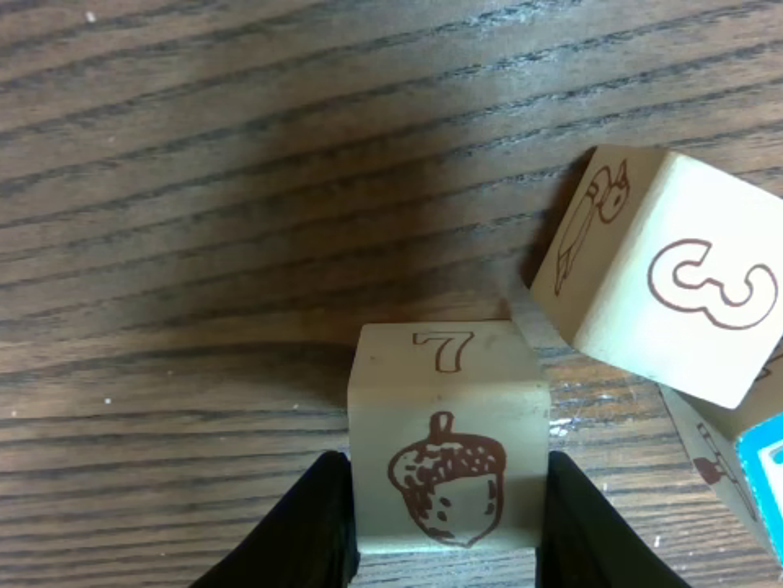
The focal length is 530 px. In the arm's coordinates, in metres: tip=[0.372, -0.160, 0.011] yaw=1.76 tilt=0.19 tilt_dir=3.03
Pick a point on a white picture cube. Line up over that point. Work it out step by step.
White picture cube: pixel (687, 258)
Going straight down, the gripper lands at: (425, 482)
Offset right in the picture ≈ 0.035 m
Offset up in the picture ≈ 0.044 m
Picture right, in the arm's axes = (cos(yaw), sin(yaw)) = (cos(1.76), sin(1.76)) = (-0.188, 0.982)
Picture up, in the arm's axes = (-sin(yaw), cos(yaw)) = (-0.982, -0.188)
Move = offset right × picture right + offset up × picture up = 0.035 × (-0.188, 0.982) + 0.044 × (-0.982, -0.188) = (-0.050, 0.026) m
Target = tip + move = (0.372, -0.160) + (-0.050, 0.026) = (0.322, -0.134) m
Distance to move = √((-0.050)² + 0.026²) = 0.056 m
Lined up to begin with (within 0.02 m)? 0.056 ≥ 0.02, so no
